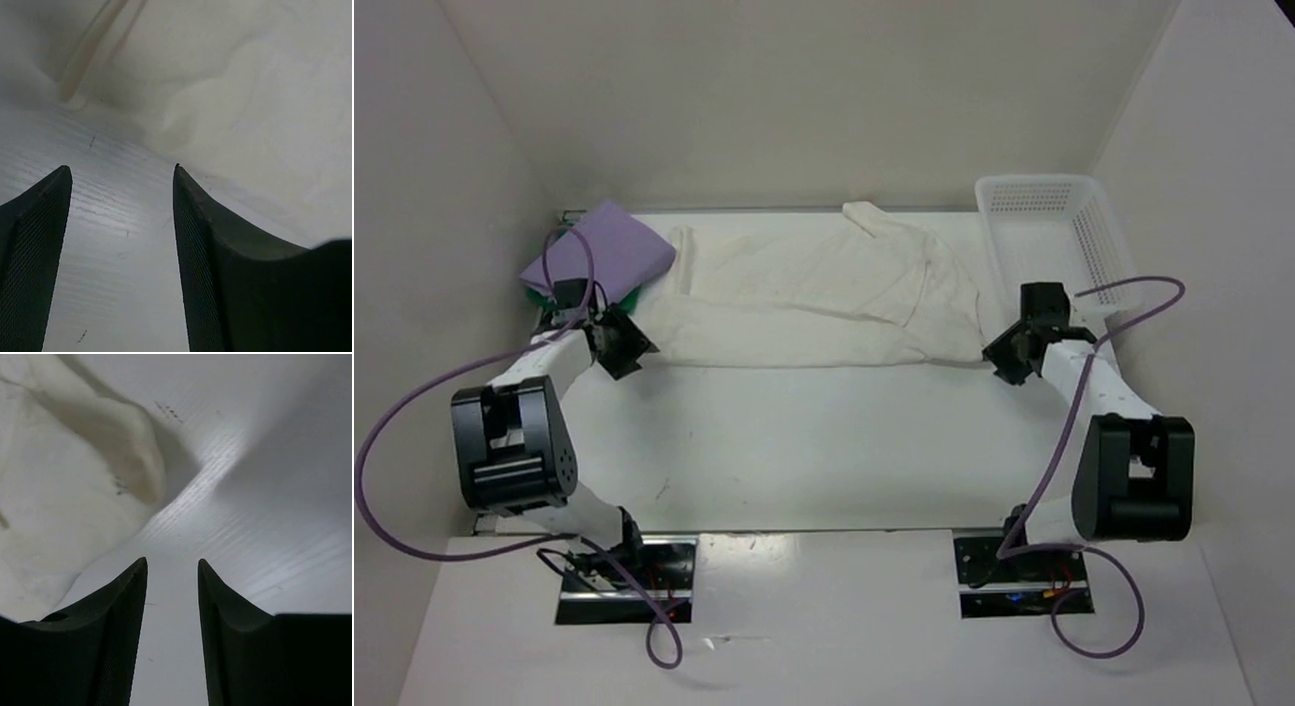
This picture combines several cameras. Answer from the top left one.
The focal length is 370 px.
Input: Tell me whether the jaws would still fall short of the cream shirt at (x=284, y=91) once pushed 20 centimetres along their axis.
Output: no
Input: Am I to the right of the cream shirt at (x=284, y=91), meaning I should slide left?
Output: no
